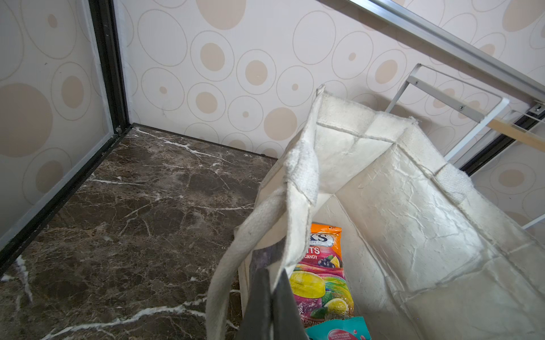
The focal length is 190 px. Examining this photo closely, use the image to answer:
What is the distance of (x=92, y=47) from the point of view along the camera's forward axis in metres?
0.401

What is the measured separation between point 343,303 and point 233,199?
288mm

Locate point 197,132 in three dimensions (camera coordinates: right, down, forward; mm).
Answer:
(-222, -109, 582)

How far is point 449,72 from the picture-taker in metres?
0.531

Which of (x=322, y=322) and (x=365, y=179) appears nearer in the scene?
(x=322, y=322)

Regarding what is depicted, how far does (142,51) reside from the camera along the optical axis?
0.446 meters

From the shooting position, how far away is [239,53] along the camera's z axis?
0.466 metres

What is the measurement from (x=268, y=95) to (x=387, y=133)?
0.368 m

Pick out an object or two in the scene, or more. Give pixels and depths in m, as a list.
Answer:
- teal packet [339,329]: 0.208 m
- bag [413,223]: 0.247 m

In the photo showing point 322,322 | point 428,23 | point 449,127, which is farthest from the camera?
point 449,127

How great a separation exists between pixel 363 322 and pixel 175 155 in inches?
18.90

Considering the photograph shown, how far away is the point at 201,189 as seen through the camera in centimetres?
43.6

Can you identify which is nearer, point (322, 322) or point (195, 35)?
point (322, 322)

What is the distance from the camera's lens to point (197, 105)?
534mm

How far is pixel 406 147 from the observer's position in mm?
243

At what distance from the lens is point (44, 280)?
0.248 metres

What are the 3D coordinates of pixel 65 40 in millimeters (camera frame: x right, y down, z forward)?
(-365, -218, 338)

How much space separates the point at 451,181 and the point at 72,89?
63.9cm
